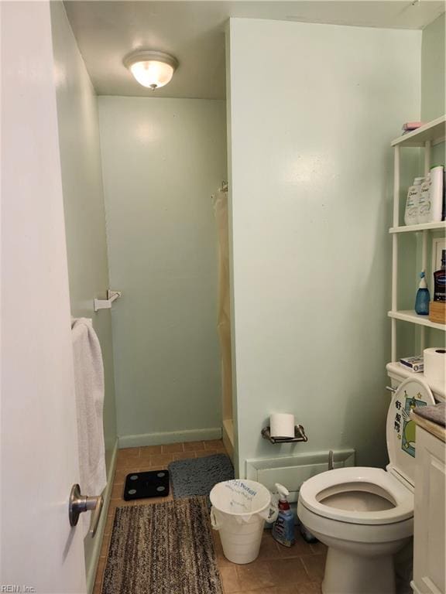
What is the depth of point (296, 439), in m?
2.021
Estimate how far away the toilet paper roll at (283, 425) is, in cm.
199.2
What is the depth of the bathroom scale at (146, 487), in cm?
249.4
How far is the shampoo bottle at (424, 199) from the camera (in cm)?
178.8
